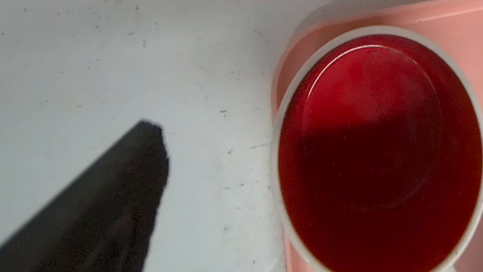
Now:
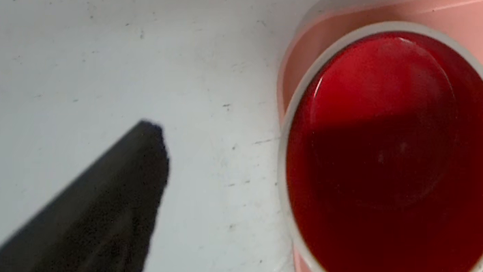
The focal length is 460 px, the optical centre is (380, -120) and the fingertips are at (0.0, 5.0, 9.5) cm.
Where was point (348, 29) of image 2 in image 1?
[339, 34]
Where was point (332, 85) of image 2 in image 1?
[324, 89]
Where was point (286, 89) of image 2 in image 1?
[279, 94]
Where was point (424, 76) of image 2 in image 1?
[410, 82]
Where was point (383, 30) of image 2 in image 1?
[372, 35]
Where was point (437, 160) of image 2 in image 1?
[422, 165]
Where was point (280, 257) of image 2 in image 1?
[272, 258]
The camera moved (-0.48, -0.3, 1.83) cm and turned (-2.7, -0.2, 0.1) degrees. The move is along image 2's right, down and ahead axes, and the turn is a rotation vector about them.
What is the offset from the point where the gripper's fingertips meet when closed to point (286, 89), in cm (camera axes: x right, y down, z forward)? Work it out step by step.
Match in image 1: (279, 94)
Lens distortion: small, but non-square pixels can throw off triangulation
Estimated depth ≈ 23.3 cm
Right of the camera ≈ -4.8 cm
Down from the camera ≈ 9.9 cm
From the fingertips = (right, down, depth) - fingertips = (-4.8, 9.9, 23.3) - (0.0, 5.0, 9.5) = (-4.8, 4.9, 13.8) cm
Between the fingers? no
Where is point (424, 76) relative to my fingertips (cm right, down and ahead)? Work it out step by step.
Match in image 1: (410, 82)
Lens distortion: small, but non-square pixels can throw off triangulation
Estimated depth ≈ 23.5 cm
Right of the camera ≈ 2.3 cm
Down from the camera ≈ 9.3 cm
From the fingertips = (right, down, depth) - fingertips = (2.3, 9.3, 23.5) - (0.0, 5.0, 9.5) = (2.3, 4.3, 14.0) cm
Between the fingers? no
